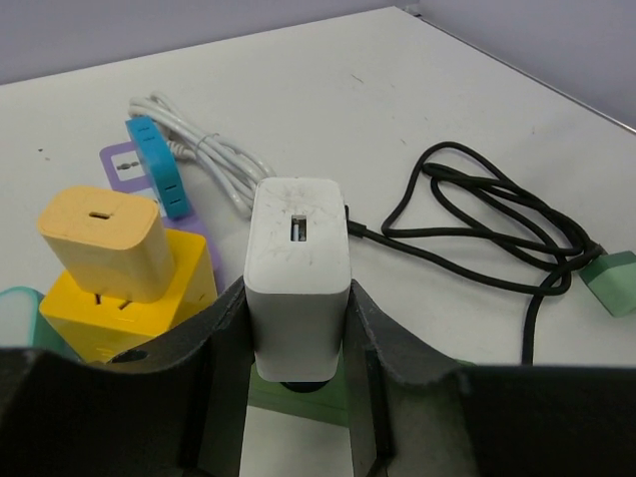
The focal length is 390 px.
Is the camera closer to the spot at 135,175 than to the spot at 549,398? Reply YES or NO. NO
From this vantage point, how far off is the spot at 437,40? About 62.2 centimeters.
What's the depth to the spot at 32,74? 44.1 centimeters from the camera.
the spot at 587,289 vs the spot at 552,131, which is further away The spot at 552,131 is further.
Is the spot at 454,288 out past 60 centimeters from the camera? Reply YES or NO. NO
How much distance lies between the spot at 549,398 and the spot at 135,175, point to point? 32.7 centimeters or so.
